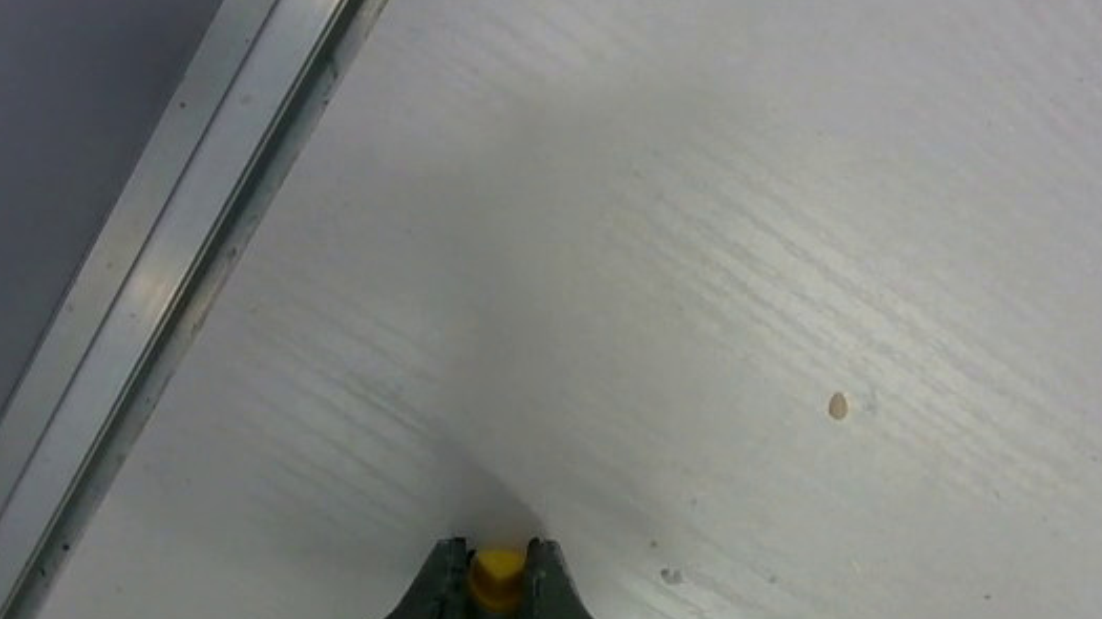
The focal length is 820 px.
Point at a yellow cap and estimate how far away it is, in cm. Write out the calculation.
Location: (496, 569)
Edge pixels: (496, 550), (496, 613)
Span in pixels = 613 - 550 = 63 px
Actual span ≈ 1.1 cm
Depth = focal length × actual span / span in pixels = 820 × 1.1 / 63 = 14.3 cm
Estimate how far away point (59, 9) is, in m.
0.122
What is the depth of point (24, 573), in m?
0.149
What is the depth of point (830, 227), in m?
0.132
